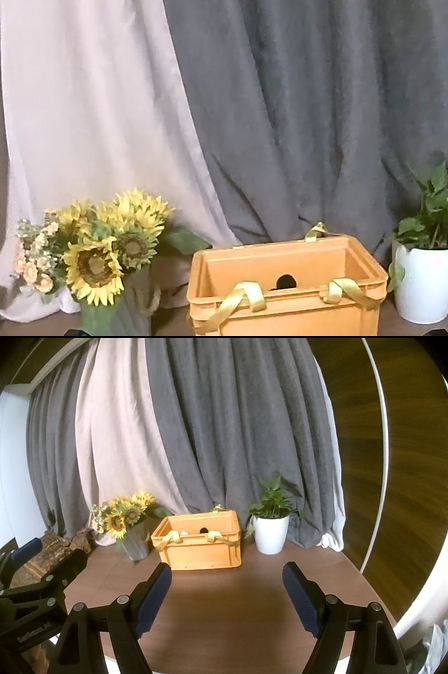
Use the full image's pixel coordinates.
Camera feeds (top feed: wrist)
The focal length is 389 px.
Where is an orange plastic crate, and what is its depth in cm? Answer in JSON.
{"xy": [286, 319], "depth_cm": 54.9}
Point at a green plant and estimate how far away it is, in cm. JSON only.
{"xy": [428, 278], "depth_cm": 60.6}
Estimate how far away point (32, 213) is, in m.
0.66
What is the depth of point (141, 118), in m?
0.64
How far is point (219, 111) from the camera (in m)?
0.67
